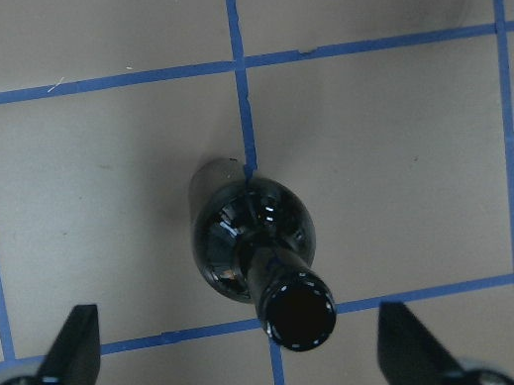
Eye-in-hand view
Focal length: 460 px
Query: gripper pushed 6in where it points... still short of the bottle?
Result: no
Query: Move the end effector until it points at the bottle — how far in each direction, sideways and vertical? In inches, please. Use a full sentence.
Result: Getting the TCP in line with the bottle takes 0.6in right and 0.3in up.
